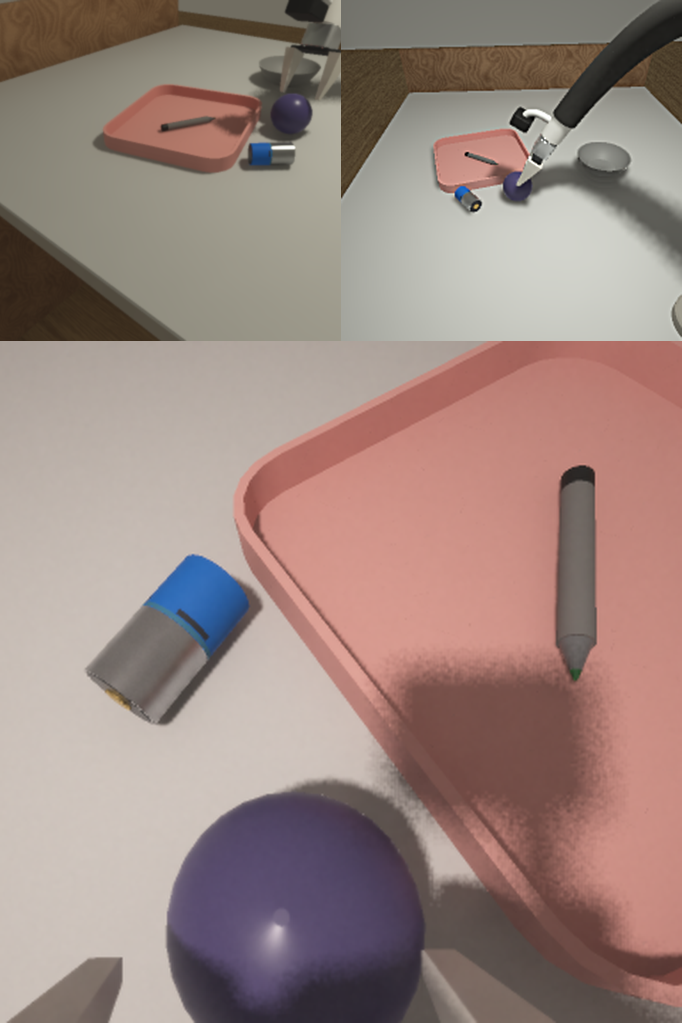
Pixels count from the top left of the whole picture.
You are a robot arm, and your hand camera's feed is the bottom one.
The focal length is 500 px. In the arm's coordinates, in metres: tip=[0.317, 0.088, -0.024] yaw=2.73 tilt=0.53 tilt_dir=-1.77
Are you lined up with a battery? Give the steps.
Battery: at (169, 638)
Where the gripper would land: (296, 950)
Gap right in the image ~ -0.040 m
Gap up in the image ~ 0.100 m
Image right, in the arm's axes = (cos(yaw), sin(yaw)) = (cos(2.73), sin(2.73)) = (-0.916, 0.400)
Image up, in the arm's axes = (-sin(yaw), cos(yaw)) = (-0.400, -0.916)
Move = gap right * image right + gap up * image up = -0.040 * (-0.916, 0.400) + 0.100 * (-0.400, -0.916) = (-0.003, -0.108) m
Target = tip + move = (0.317, 0.088) + (-0.003, -0.108) = (0.314, -0.020) m
Length of the move = sqrt((-0.003)**2 + (-0.108)**2) = 0.108 m
Lined up (within 0.02 m)? 0.108 >= 0.02, so no
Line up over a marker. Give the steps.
Marker: at (576, 569)
Where the gripper would land: (296, 950)
Gap right in the image ~ 0.113 m
Gap up in the image ~ 0.128 m
Image right, in the arm's axes = (cos(yaw), sin(yaw)) = (cos(2.73), sin(2.73)) = (-0.916, 0.400)
Image up, in the arm's axes = (-sin(yaw), cos(yaw)) = (-0.400, -0.916)
Move = gap right * image right + gap up * image up = 0.113 * (-0.916, 0.400) + 0.128 * (-0.400, -0.916) = (-0.155, -0.072) m
Target = tip + move = (0.317, 0.088) + (-0.155, -0.072) = (0.162, 0.016) m
Length of the move = sqrt((-0.155)**2 + (-0.072)**2) = 0.171 m
Lined up before moving (within 0.02 m)? 0.171 >= 0.02, so no
